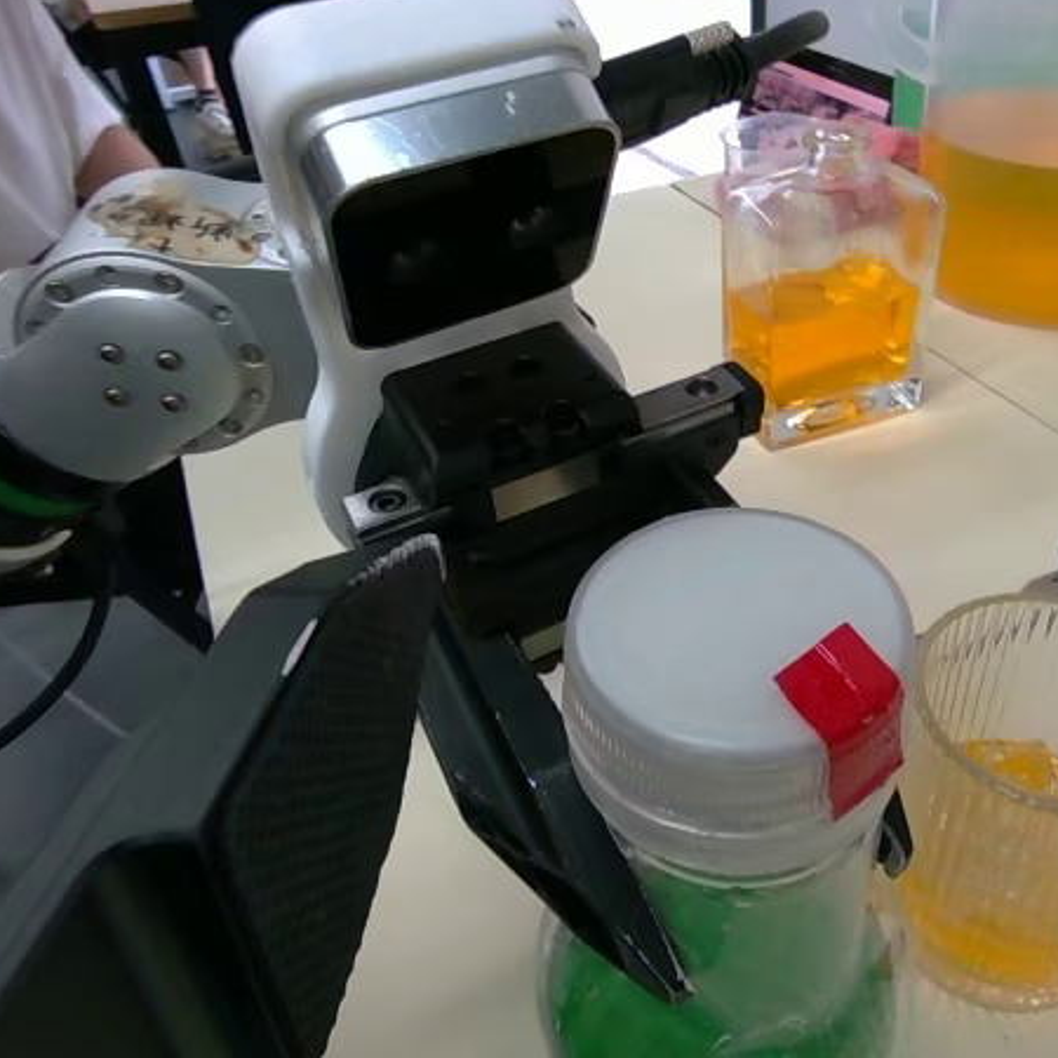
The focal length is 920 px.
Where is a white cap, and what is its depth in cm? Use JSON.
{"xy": [699, 762], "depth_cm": 8.6}
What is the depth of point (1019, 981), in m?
0.24
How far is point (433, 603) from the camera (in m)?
0.10
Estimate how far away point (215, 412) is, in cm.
22.8
